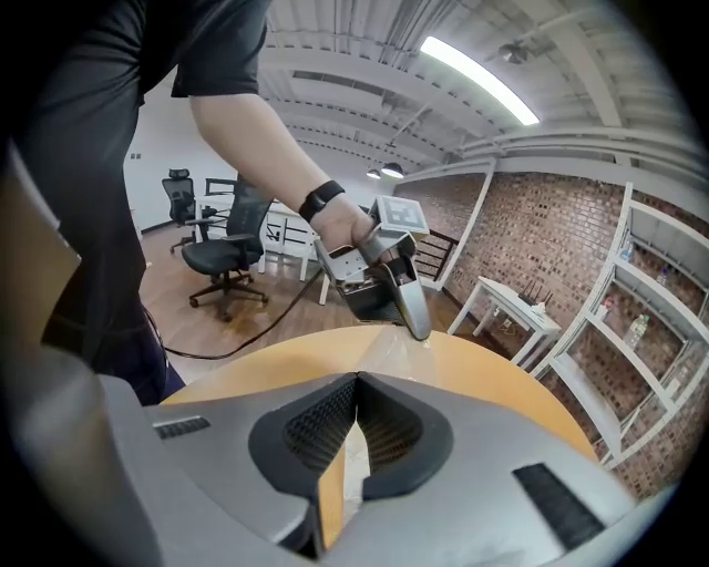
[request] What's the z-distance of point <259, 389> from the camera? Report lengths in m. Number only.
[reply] 0.188
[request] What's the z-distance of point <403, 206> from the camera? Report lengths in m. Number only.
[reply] 0.205
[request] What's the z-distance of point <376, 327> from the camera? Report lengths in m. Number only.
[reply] 0.385
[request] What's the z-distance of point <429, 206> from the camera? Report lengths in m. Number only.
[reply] 3.848
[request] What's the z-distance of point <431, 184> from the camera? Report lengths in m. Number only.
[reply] 3.845
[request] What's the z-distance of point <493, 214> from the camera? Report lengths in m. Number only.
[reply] 2.060
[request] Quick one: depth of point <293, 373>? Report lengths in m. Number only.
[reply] 0.226
